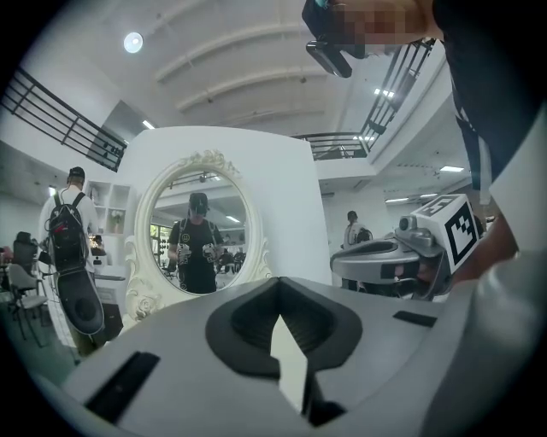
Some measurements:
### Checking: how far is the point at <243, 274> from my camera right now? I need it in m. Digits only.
0.573

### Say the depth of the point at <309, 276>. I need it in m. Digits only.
0.780

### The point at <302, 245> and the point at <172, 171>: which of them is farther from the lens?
point at <302, 245>

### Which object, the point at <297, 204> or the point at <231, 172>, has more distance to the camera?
point at <297, 204>

